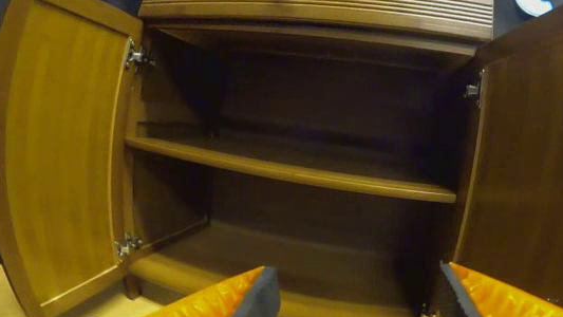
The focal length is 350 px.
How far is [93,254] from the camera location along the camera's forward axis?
47.2cm

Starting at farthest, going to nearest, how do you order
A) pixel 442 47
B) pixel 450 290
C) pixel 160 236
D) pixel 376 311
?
1. pixel 160 236
2. pixel 376 311
3. pixel 442 47
4. pixel 450 290

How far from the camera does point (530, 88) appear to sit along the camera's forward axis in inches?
9.57

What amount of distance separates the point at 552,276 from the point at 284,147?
0.604 m

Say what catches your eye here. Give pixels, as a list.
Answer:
- inner shelf (292,162)

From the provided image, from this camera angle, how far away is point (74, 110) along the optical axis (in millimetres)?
402

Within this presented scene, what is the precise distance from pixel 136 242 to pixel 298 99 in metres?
0.504

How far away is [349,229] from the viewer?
0.829m

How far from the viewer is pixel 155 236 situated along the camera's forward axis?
2.160 feet

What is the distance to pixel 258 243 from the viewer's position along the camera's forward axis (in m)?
0.835

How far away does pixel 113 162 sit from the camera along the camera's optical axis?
0.505 m

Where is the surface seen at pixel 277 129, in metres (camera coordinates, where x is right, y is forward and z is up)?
(-0.011, 0.800, 0.077)

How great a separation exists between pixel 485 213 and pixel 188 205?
640 millimetres

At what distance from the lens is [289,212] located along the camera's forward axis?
2.832 ft

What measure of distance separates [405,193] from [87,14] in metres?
0.524

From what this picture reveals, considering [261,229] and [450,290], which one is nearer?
[450,290]

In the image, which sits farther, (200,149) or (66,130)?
(200,149)

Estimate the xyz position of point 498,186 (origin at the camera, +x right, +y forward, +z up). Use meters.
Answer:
(0.224, 0.303, -0.040)
